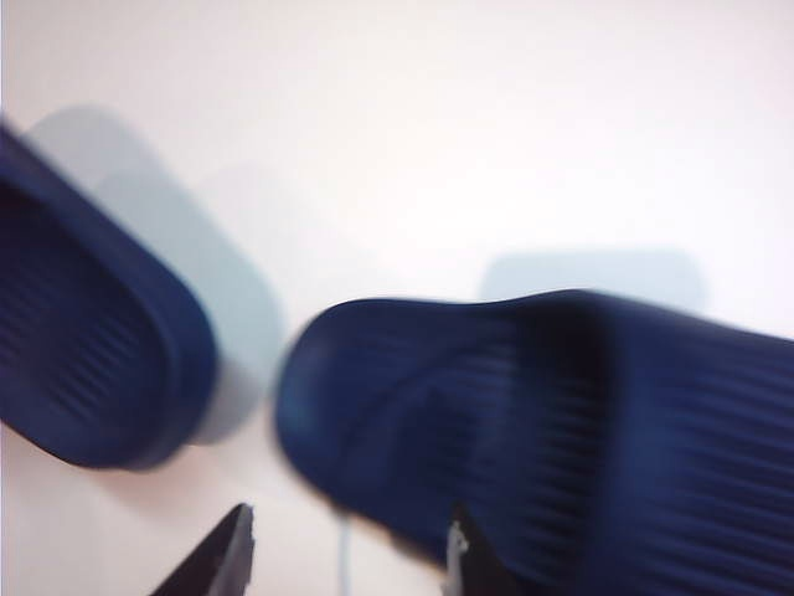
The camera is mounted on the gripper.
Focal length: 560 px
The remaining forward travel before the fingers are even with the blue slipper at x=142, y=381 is 149 mm.
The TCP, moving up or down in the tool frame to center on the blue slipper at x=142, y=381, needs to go 98 mm down.
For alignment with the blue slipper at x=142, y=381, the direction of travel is left.
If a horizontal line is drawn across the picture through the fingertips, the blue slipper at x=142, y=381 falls above it.
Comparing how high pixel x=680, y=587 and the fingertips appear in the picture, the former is lower.
